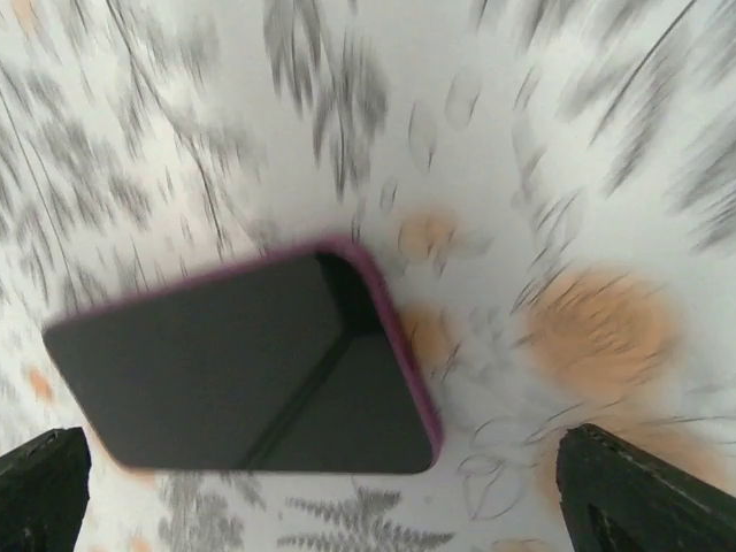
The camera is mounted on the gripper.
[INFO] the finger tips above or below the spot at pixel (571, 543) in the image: above
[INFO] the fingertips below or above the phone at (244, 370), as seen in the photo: below
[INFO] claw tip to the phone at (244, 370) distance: 6.6 cm
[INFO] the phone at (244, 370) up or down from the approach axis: down
